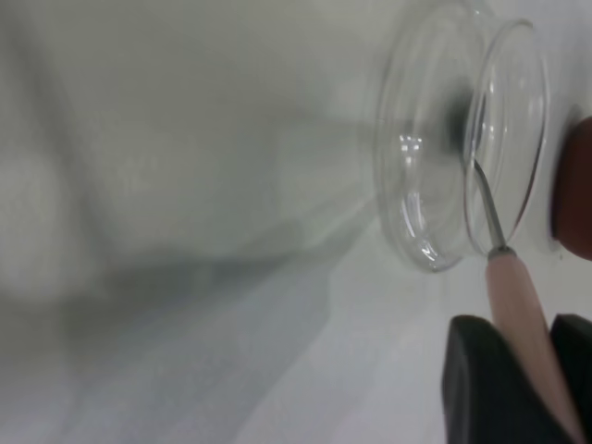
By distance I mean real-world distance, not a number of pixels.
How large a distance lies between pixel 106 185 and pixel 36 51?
2.4 cm

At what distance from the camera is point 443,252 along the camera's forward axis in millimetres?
232

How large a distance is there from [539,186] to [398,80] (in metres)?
0.185

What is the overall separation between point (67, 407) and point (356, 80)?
108 mm

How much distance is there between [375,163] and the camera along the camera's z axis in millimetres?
174

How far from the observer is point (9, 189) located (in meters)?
0.086

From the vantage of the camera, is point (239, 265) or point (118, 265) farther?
point (239, 265)

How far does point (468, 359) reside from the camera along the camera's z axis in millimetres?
106

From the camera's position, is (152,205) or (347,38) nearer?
(152,205)

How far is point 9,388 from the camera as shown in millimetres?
92

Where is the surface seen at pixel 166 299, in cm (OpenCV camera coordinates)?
(-2.8, 1.4, 11.5)

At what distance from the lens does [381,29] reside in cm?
16.4

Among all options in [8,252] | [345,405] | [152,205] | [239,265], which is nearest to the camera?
[8,252]

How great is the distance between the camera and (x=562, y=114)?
34.3 cm

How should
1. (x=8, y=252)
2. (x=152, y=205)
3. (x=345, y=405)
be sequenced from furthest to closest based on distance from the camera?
(x=345, y=405) > (x=152, y=205) > (x=8, y=252)

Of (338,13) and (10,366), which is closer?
(10,366)

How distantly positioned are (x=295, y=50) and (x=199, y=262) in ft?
0.181

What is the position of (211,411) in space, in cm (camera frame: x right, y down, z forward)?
(-2.1, 4.3, 13.3)

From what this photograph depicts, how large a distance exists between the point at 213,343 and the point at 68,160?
0.055m

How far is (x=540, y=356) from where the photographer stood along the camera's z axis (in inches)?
4.55

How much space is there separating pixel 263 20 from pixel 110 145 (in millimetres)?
47

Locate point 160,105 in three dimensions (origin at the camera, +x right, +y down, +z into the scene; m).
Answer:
(-0.026, -0.023, 0.106)

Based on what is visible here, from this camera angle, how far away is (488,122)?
245 mm
